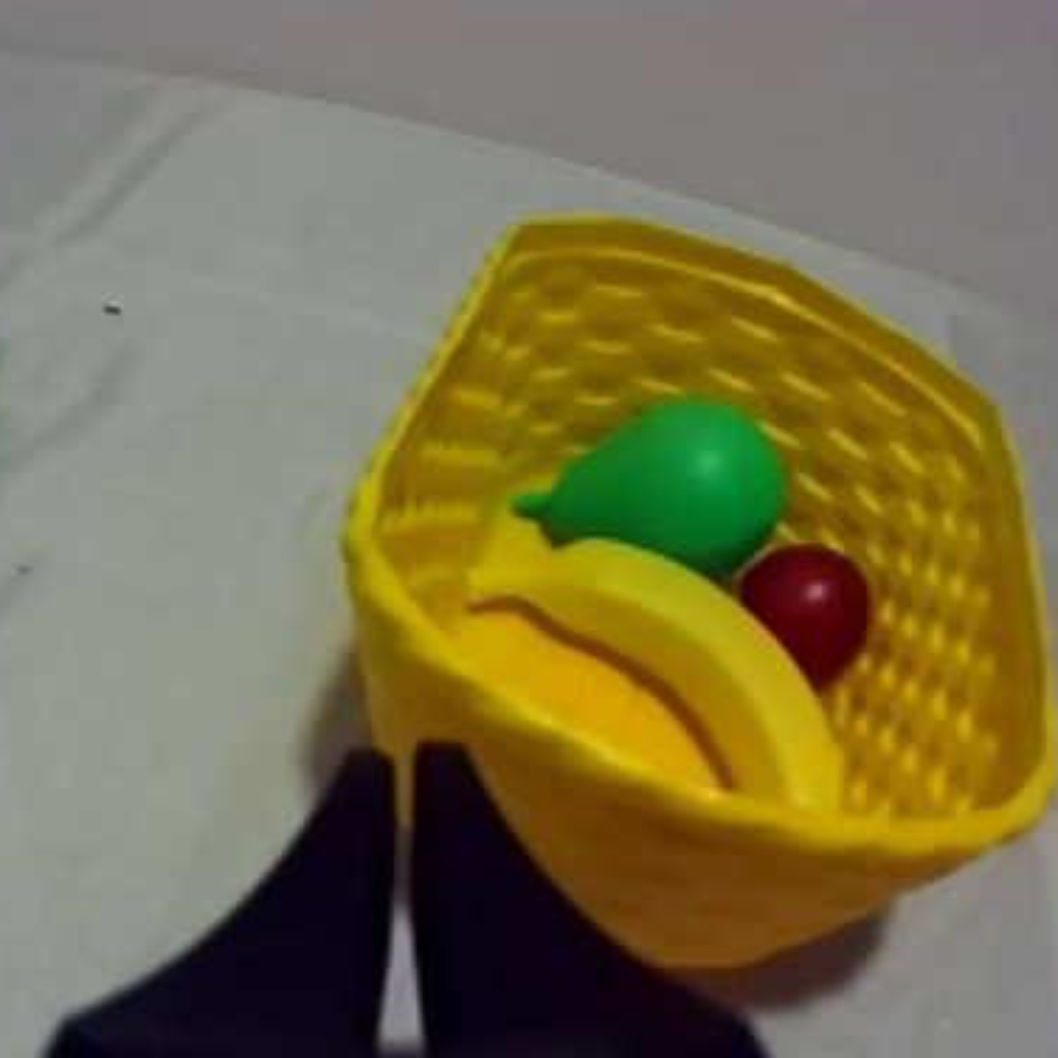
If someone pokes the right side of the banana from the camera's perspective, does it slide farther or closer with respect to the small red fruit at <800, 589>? Farther.
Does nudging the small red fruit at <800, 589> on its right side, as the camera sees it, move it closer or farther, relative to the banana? Closer.
